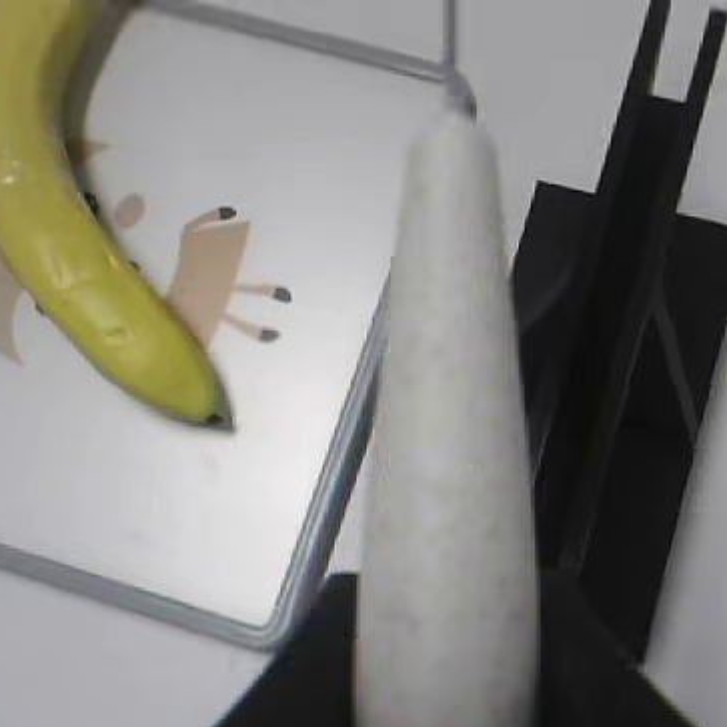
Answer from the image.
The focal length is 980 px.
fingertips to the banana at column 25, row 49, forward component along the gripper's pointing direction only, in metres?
0.283 m
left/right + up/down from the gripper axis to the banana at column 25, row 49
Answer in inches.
Left by 5.7 in and up by 2.2 in
